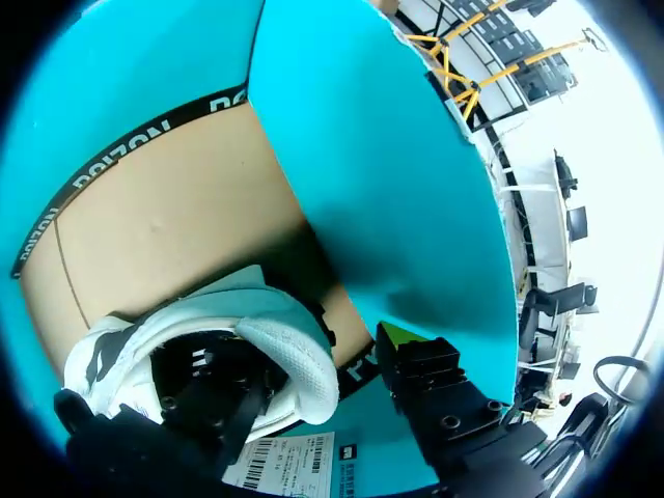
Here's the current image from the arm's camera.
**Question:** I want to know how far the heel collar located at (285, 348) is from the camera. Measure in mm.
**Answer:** Close to 66 millimeters.

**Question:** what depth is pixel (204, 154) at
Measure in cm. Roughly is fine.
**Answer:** It's about 15 centimeters away.

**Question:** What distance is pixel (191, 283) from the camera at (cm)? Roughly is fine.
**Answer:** The camera is 14 centimeters from pixel (191, 283).

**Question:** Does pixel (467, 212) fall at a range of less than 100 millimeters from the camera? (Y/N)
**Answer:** Y

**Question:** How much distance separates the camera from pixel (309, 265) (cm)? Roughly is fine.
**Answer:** Depth: 18 centimeters.

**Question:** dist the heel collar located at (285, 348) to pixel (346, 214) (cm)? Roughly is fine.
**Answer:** The distance is about 8 centimeters.

